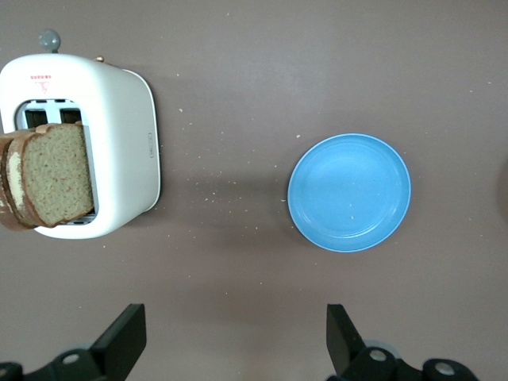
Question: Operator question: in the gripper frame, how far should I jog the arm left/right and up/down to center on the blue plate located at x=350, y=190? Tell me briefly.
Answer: Move 16.7 cm right and 3.7 cm up.

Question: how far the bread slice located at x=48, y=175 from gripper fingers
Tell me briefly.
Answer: The bread slice located at x=48, y=175 is 27.0 cm away.

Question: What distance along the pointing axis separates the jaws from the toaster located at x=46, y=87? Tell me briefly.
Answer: Something like 19.2 cm.

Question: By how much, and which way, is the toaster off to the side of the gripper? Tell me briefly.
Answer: 22.6 cm left, approximately.

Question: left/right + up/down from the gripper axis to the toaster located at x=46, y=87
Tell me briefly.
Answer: You'd move 22.6 cm left and 16.5 cm up.

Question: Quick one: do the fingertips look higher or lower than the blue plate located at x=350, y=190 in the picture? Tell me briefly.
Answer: The fingertips are lower in the picture.

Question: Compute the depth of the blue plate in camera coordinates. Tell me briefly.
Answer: About 51.5 cm from the camera.

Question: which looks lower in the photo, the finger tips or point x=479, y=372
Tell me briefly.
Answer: In the photo, point x=479, y=372 appears lower than the finger tips.

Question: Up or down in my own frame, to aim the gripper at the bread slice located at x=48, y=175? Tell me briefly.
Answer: You'd move up.

